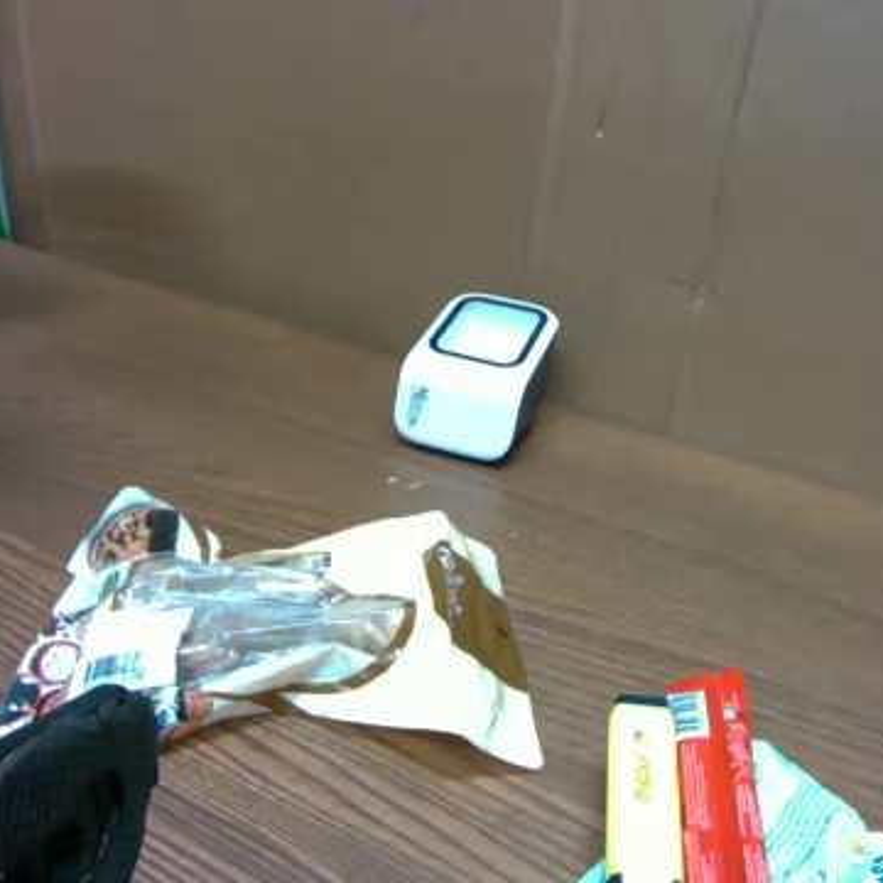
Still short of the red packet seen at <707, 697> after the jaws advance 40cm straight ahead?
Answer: no
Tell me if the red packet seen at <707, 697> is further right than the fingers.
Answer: yes
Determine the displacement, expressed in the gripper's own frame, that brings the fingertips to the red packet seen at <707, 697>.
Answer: 6.8cm to the right, 16.2cm down and 18.2cm forward
